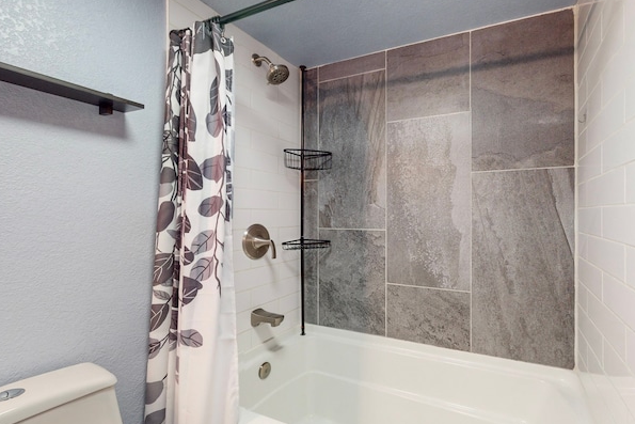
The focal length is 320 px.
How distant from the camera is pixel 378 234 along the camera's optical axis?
184cm

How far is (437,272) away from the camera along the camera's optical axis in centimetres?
169

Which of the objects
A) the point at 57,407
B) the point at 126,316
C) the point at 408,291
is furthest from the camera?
the point at 408,291

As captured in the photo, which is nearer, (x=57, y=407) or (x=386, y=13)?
(x=57, y=407)

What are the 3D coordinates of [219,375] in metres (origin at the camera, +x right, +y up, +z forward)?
(-0.34, -0.57, 1.09)

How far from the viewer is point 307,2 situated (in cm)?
142

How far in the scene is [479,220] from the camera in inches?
63.4

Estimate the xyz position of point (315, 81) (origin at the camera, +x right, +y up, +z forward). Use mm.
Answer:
(-15, 838, 2053)

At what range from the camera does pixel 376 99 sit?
6.08 ft

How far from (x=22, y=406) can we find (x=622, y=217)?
1568 mm

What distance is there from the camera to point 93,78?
3.32ft

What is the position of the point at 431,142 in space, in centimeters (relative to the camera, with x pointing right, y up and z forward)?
(61, 37, 172)

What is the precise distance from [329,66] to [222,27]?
0.93 meters

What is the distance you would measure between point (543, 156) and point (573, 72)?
0.39m

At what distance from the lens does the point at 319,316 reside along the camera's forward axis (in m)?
2.03

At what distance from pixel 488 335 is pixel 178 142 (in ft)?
5.51

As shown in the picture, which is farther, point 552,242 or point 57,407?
point 552,242

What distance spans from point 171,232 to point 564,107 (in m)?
1.78

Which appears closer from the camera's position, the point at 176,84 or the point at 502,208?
the point at 176,84

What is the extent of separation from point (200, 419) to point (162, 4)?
4.93 ft

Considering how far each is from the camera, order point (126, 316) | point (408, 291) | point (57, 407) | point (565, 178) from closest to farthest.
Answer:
point (57, 407) → point (126, 316) → point (565, 178) → point (408, 291)

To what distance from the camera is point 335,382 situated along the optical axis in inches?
71.9

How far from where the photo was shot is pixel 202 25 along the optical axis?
1.15 m
